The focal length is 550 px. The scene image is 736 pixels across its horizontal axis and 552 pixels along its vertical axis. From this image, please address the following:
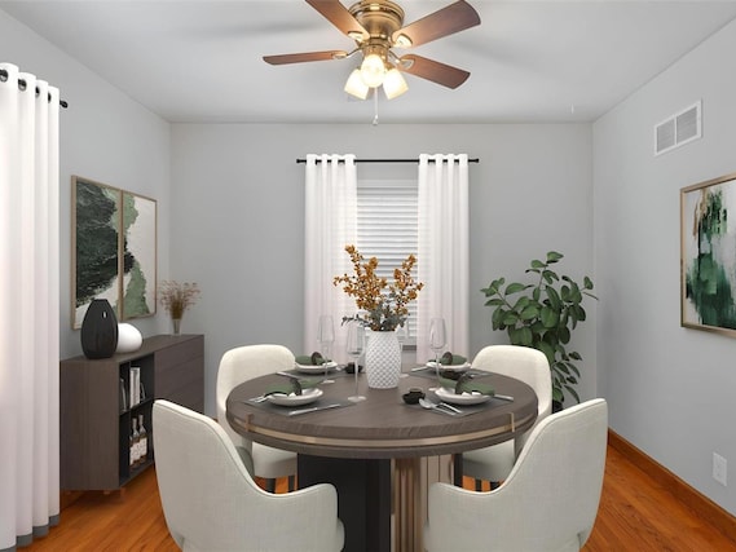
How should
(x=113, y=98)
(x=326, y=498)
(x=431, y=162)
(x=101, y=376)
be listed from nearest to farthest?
(x=326, y=498) → (x=101, y=376) → (x=113, y=98) → (x=431, y=162)

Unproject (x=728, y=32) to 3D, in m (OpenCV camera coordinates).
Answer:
(1.87, -1.26, 2.85)

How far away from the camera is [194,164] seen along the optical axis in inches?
188

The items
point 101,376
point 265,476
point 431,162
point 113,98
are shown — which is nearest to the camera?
point 265,476

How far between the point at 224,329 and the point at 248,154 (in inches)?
60.1

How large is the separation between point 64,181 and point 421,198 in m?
2.62

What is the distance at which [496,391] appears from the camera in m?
2.19

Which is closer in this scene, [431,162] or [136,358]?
[136,358]

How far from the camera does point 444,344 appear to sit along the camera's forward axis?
228cm

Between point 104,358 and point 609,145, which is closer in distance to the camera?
point 104,358

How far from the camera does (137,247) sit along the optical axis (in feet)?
13.6

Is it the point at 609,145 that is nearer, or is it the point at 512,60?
the point at 512,60

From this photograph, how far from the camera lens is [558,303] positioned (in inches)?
164

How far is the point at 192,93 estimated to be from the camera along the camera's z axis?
13.1 ft

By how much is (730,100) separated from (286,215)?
3.24 metres

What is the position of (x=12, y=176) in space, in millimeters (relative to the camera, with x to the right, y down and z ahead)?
(-1695, -475, 2623)

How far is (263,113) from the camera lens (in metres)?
4.45

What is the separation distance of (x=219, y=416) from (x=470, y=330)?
8.22 ft

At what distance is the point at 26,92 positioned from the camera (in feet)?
8.89

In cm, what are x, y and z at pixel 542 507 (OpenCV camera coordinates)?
(51, 68, 162)

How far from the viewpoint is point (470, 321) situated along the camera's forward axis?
186 inches

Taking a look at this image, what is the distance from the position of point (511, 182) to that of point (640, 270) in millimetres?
1351

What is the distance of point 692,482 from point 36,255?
12.5ft
